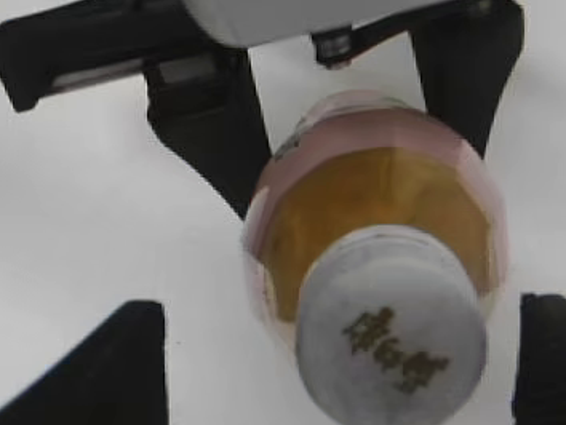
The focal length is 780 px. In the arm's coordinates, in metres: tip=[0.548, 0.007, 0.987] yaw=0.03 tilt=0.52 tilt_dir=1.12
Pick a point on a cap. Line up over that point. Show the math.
Cap: pixel (392, 336)
Spot straight below the gripper: (347, 359)
Gap right in the image ≈ 0.007 m
Gap up in the image ≈ 0.004 m
Image right, in the arm's axes = (cos(yaw), sin(yaw)) = (cos(0.03), sin(0.03)) = (1.000, 0.030)
Image up, in the arm's axes = (-sin(yaw), cos(yaw)) = (-0.030, 1.000)
Move = gap right × image right + gap up × image up = 0.007 × (1.000, 0.030) + 0.004 × (-0.030, 1.000) = (0.007, 0.004) m
New position = tip + move = (0.548, 0.007) + (0.007, 0.004) = (0.555, 0.011) m
Length of the move = √(0.007² + 0.004²) = 0.008 m
Already lined up (within 0.02 m)? 0.008 < 0.02, so yes
